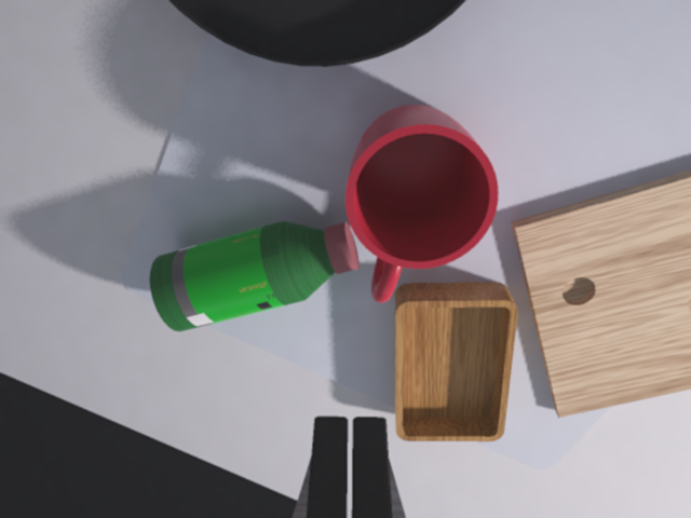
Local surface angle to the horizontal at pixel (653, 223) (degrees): 0
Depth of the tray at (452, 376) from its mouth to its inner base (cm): 2.0
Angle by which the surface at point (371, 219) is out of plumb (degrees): 2
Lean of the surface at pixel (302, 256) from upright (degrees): 52
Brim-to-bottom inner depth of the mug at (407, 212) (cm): 6.8
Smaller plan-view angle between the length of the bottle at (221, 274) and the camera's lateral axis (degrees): 17
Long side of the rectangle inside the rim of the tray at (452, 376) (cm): 11.0
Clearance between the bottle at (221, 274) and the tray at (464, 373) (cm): 3.9
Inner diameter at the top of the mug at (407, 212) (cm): 6.7
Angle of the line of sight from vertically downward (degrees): 26
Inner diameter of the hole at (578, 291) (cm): 2.1
